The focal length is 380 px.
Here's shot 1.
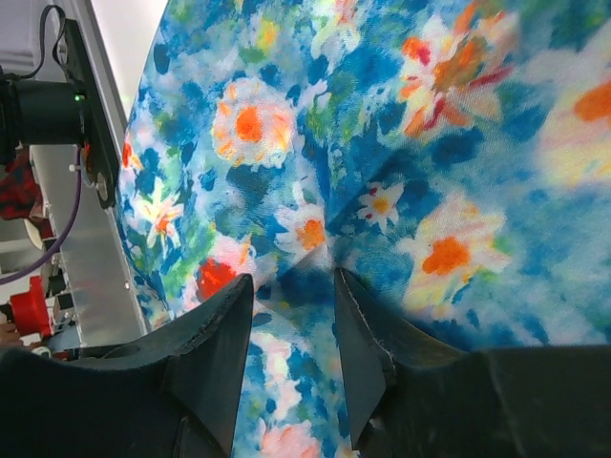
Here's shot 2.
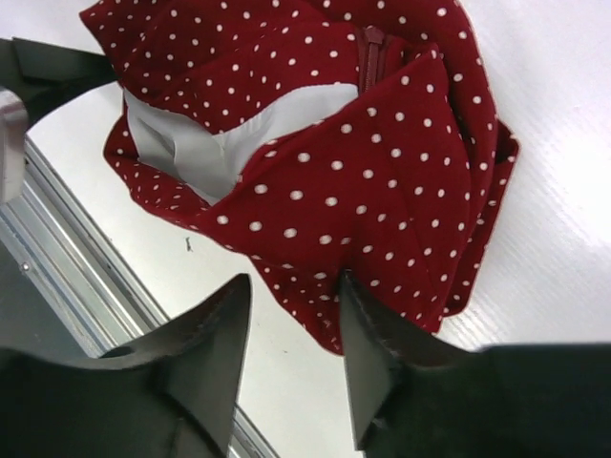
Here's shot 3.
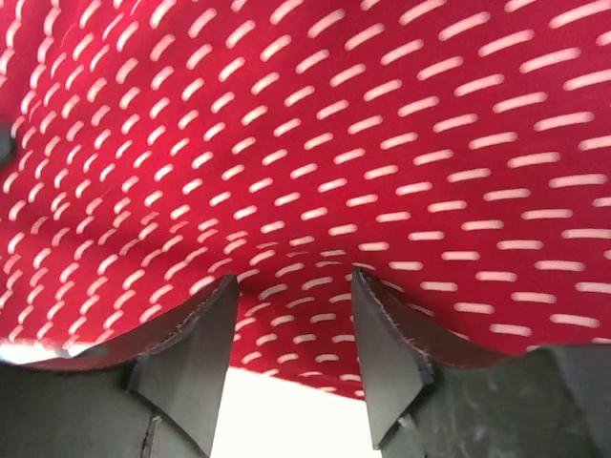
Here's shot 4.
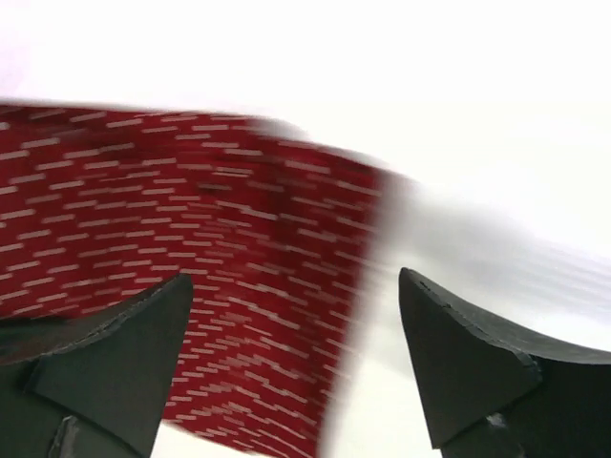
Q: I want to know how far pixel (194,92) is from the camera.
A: 22.6 cm
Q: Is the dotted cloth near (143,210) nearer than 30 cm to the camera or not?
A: Yes
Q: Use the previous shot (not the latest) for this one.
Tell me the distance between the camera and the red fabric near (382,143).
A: 12.3 cm
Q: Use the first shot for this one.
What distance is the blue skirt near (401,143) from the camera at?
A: 10.1 cm
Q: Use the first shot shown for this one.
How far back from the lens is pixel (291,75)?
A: 13.4 cm
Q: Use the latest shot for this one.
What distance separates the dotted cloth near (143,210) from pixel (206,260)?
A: 4.6 cm
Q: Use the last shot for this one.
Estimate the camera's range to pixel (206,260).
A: 22.1 cm
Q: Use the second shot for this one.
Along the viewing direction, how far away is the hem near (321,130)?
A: 12.5 cm
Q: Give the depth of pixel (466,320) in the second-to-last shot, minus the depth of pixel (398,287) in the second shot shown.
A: -2.7 cm
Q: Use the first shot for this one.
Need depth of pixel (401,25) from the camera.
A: 9.6 cm
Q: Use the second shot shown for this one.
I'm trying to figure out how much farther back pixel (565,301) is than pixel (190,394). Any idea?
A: 13.0 cm
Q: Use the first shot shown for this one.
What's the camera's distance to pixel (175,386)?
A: 6.2 cm
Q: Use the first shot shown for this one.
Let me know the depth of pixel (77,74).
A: 35.7 cm
